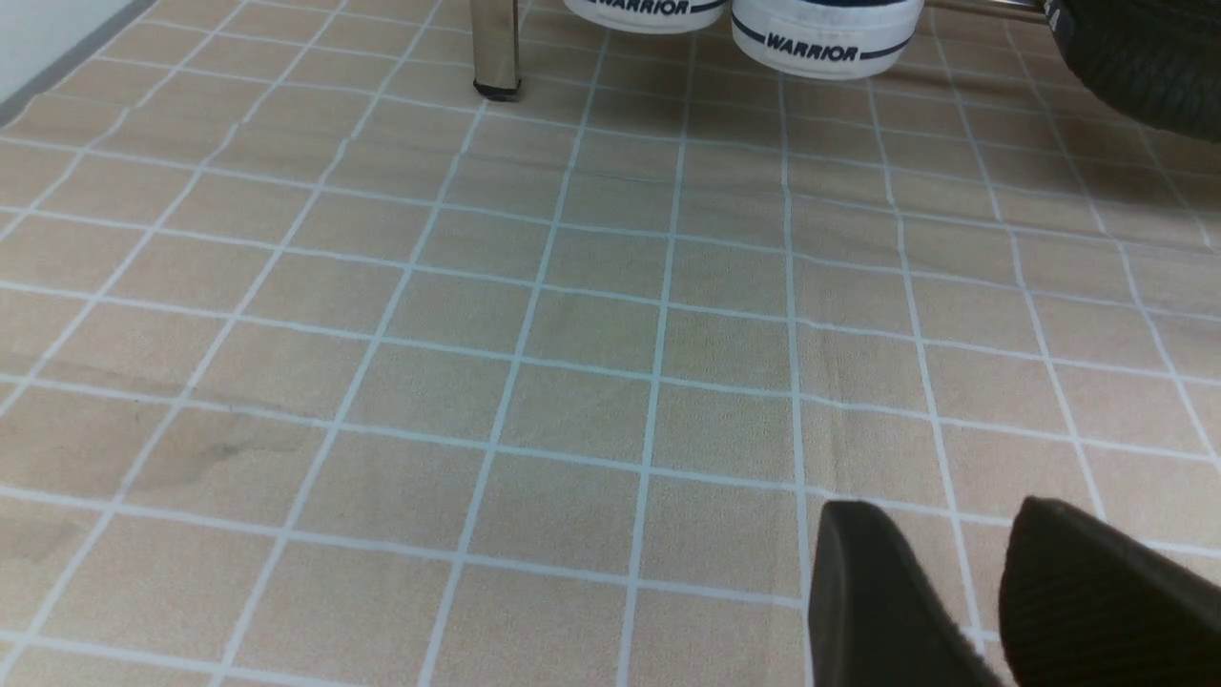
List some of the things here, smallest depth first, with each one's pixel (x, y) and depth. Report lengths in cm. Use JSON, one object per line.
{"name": "white Warrior container", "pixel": [818, 39], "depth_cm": 28.7}
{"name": "black round object", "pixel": [1156, 63], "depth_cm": 32.9}

